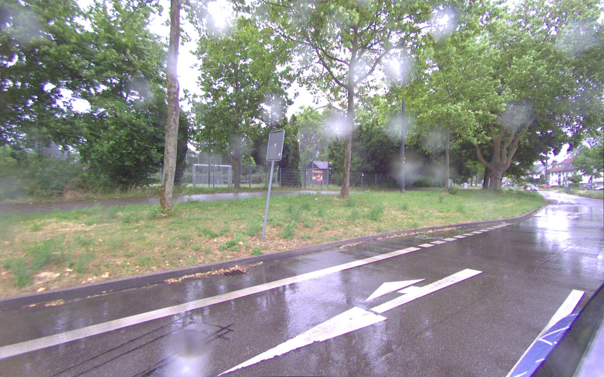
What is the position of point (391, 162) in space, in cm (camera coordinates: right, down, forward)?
(948, -214, 3158)

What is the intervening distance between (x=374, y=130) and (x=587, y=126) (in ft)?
59.2

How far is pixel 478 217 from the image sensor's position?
12690 mm

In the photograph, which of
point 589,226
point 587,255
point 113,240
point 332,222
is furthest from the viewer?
point 589,226

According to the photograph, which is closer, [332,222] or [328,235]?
[328,235]

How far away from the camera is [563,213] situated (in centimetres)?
1642

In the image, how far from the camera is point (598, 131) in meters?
27.6

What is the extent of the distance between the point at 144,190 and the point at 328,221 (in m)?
10.3

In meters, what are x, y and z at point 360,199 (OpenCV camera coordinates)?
(2.86, 0.66, 14.38)

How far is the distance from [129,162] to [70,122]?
305 cm

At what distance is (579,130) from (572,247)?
29.4 m

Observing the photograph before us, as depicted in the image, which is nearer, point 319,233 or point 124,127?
point 319,233

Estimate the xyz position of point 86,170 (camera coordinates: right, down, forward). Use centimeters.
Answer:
(-923, -60, 1359)

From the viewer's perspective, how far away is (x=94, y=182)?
13323 millimetres

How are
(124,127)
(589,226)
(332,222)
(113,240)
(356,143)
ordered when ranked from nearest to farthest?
1. (113,240)
2. (332,222)
3. (589,226)
4. (124,127)
5. (356,143)

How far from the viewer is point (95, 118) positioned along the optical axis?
17.5 m

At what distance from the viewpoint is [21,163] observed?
13.3 metres

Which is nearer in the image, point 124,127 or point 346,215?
point 346,215

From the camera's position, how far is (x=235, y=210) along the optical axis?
9.76 m

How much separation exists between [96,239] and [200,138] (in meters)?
15.8

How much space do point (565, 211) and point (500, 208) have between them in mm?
5102

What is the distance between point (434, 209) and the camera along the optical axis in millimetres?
13774

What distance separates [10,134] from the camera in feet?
44.7
